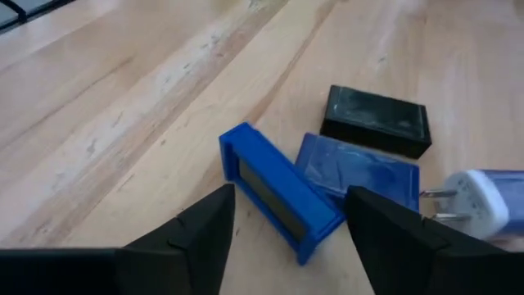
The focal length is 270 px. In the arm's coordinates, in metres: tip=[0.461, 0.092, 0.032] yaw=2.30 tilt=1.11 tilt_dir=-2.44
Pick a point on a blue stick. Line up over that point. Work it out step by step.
Blue stick: pixel (278, 192)
Going straight down, the gripper lands at: (289, 194)
Error right in the image: about -0.005 m
Error up in the image: about -0.004 m
Image right, in the arm's axes = (cos(yaw), sin(yaw)) = (cos(2.30), sin(2.30)) = (-0.666, 0.746)
Image up, in the arm's axes = (-sin(yaw), cos(yaw)) = (-0.746, -0.666)
Move = error right * image right + error up * image up = -0.005 * (-0.666, 0.746) + (-0.004) * (-0.746, -0.666) = (0.006, -0.001) m
Target = tip + move = (0.461, 0.092) + (0.006, -0.001) = (0.467, 0.091) m
Distance to move = sqrt(0.006^2 + (-0.001)^2) = 0.006 m
Lined up before the move (within 0.02 m)? 0.006 < 0.02, so yes
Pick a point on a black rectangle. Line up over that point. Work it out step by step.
Black rectangle: pixel (377, 121)
Going straight down, the gripper lands at: (289, 194)
Error right in the image: about 0.056 m
Error up in the image: about 0.056 m
Image right, in the arm's axes = (cos(yaw), sin(yaw)) = (cos(2.30), sin(2.30)) = (-0.666, 0.746)
Image up, in the arm's axes = (-sin(yaw), cos(yaw)) = (-0.746, -0.666)
Move = error right * image right + error up * image up = 0.056 * (-0.666, 0.746) + 0.056 * (-0.746, -0.666) = (-0.079, 0.004) m
Target = tip + move = (0.461, 0.092) + (-0.079, 0.004) = (0.382, 0.096) m
Distance to move = sqrt((-0.079)^2 + 0.004^2) = 0.079 m
Lined up before the move (within 0.02 m)? 0.079 >= 0.02, so no
